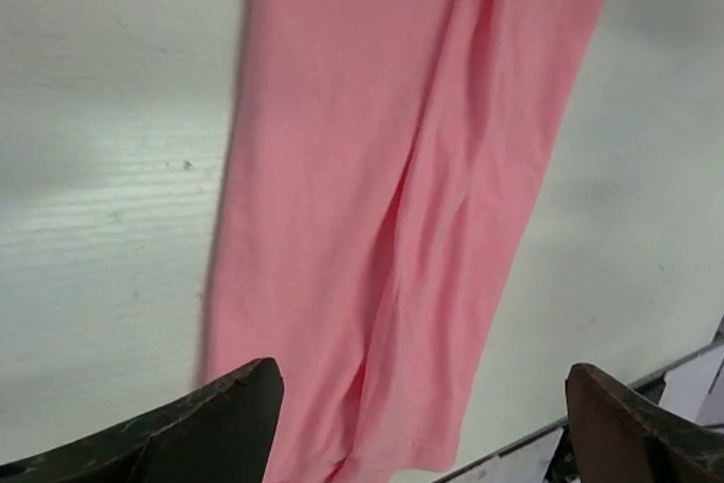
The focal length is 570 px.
the pink cloth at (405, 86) fingertip range: 153 millimeters
